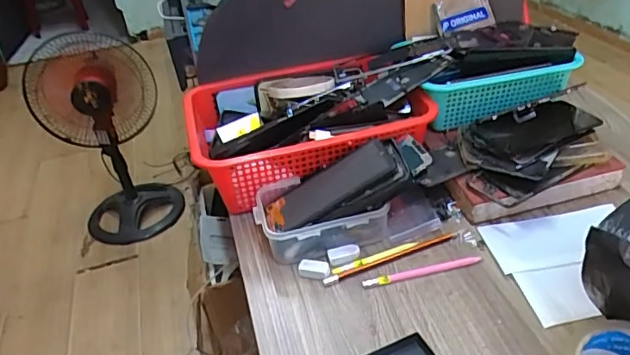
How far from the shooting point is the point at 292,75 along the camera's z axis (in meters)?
0.774

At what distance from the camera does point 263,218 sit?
57.9cm

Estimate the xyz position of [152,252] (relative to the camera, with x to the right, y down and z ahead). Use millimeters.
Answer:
(-517, 237, 1720)

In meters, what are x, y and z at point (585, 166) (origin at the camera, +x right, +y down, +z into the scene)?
(0.316, -0.013, 0.600)

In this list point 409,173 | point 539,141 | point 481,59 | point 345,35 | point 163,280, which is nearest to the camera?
point 409,173

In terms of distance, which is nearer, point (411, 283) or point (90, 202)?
point (411, 283)

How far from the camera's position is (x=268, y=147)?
0.613 m

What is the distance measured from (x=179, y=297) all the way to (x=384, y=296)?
3.841 ft

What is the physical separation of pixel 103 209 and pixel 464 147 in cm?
157.0

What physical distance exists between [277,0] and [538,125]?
1.337 feet

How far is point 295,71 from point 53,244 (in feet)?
4.598

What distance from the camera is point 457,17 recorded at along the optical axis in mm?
747

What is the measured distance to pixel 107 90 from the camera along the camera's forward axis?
157.9 cm

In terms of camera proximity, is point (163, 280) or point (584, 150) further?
point (163, 280)

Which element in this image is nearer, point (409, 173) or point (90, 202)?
point (409, 173)

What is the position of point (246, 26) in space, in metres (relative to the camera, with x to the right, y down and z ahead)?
(-0.111, -0.245, 0.864)

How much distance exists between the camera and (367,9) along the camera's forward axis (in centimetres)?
82.5

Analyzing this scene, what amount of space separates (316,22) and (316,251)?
1.417ft

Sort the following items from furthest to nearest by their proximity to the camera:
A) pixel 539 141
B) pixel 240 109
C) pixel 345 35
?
pixel 345 35
pixel 240 109
pixel 539 141

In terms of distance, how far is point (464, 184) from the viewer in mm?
605

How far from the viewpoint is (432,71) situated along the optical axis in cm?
65.4

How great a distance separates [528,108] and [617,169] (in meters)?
0.124

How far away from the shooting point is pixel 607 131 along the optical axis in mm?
698
